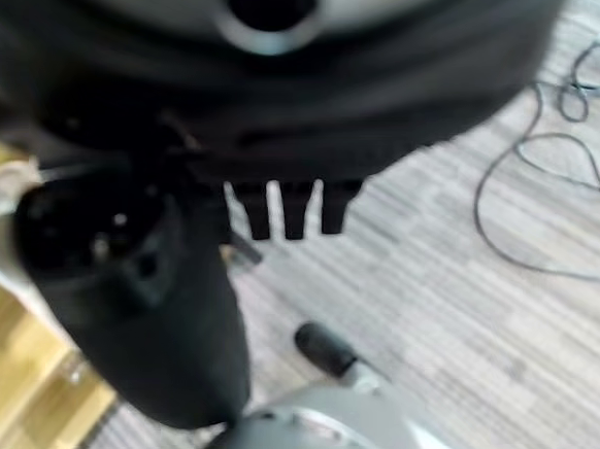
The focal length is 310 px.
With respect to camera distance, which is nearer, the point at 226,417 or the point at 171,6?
the point at 171,6

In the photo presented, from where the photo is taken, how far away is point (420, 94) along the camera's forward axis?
4.9cm

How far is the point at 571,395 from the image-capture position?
1.556 feet

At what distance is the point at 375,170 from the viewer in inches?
2.64

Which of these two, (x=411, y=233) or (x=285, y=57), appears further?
(x=411, y=233)

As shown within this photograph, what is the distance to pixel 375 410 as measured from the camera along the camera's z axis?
0.477ft

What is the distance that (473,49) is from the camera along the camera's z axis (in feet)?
0.149

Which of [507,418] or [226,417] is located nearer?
[226,417]

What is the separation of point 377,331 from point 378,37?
0.547 m

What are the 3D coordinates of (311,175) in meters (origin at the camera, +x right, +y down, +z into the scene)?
(0.003, -0.010, 0.065)

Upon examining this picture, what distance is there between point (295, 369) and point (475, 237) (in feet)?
1.295

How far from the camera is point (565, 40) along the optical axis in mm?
610

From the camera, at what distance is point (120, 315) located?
0.052m

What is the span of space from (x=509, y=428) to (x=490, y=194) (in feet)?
1.271

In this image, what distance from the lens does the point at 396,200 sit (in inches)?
23.33

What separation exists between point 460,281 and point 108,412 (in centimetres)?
68.9

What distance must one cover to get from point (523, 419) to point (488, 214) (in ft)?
1.097

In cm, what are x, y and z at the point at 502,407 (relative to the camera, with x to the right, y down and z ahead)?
(31.9, 28.8, 48.2)

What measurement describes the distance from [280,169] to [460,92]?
0.107 ft

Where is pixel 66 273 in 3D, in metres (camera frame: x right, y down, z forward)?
(-0.037, 0.008, 0.048)

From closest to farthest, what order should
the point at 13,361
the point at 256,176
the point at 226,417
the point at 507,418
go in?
the point at 256,176 → the point at 226,417 → the point at 13,361 → the point at 507,418

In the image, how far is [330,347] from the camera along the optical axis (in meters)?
0.511

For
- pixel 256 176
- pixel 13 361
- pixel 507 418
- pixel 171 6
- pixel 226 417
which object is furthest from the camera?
pixel 507 418
